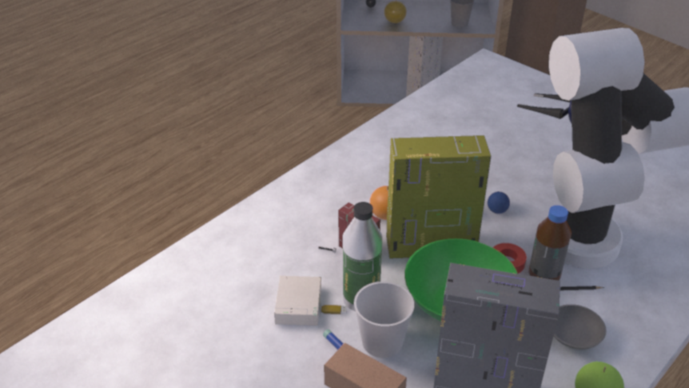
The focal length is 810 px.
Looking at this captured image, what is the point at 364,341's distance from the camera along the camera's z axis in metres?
1.27

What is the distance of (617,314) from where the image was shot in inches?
52.93

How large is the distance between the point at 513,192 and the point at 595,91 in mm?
340

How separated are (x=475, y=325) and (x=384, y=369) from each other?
0.17 m

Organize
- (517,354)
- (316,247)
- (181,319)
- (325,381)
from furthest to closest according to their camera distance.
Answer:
(316,247), (181,319), (325,381), (517,354)

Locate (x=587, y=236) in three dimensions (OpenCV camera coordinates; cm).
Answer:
(42.5, 7.4, 141.3)

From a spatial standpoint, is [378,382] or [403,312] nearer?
[378,382]

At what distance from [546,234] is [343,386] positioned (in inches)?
16.65

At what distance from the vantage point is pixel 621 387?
1.17 m

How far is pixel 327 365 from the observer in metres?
1.20

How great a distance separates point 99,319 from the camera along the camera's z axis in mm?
1335

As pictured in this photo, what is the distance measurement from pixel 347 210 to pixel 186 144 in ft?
5.31

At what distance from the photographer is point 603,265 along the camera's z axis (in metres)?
1.42

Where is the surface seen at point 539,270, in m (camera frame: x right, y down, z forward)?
(0.333, 0.130, 1.385)

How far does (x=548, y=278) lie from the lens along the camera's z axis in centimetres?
138.8

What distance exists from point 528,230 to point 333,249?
0.37 m

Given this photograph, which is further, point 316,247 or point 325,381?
point 316,247

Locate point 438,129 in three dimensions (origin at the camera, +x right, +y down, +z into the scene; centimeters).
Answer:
(20.4, -14.0, 175.9)

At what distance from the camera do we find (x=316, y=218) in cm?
153.0

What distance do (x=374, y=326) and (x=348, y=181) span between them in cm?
46.4

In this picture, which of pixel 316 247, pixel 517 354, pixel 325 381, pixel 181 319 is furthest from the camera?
pixel 316 247

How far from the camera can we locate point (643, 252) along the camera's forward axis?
146.0cm

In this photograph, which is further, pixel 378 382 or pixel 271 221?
pixel 271 221
